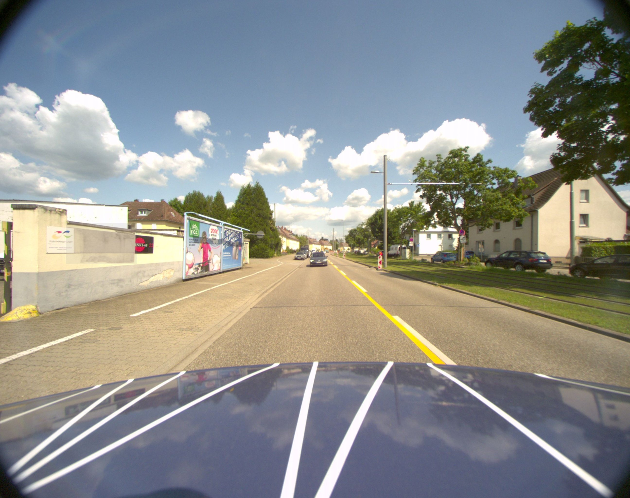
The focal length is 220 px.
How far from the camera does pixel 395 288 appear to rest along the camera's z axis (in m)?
9.60

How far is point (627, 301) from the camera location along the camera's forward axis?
7.44 m

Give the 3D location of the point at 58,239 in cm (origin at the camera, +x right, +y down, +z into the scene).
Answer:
(-591, -28, 507)

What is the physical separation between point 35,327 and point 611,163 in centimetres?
2402

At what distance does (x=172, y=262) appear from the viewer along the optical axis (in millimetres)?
9145

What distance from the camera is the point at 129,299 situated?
697 centimetres

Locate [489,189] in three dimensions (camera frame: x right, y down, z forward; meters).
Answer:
(17.93, -6.42, 22.94)

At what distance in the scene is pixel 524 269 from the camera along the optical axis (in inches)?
642

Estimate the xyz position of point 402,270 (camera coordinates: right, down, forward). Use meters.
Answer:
(7.00, 1.55, 18.00)

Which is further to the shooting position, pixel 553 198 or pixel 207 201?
pixel 207 201

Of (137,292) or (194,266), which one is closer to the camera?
(137,292)

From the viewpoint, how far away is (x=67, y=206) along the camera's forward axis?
13.9 metres

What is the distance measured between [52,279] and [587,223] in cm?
4426

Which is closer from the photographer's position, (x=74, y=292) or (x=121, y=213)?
(x=74, y=292)

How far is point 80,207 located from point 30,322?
14.7m

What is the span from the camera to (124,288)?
684cm

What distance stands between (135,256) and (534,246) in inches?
1503

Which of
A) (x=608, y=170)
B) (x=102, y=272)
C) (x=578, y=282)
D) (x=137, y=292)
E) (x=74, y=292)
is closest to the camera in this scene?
(x=74, y=292)

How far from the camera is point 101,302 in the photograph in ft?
20.1

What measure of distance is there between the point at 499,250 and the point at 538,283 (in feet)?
84.3

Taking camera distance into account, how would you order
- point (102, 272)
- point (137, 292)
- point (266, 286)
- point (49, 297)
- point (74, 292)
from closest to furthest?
1. point (49, 297)
2. point (74, 292)
3. point (102, 272)
4. point (137, 292)
5. point (266, 286)

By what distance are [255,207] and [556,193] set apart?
41238 mm

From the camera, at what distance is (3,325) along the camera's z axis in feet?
14.1
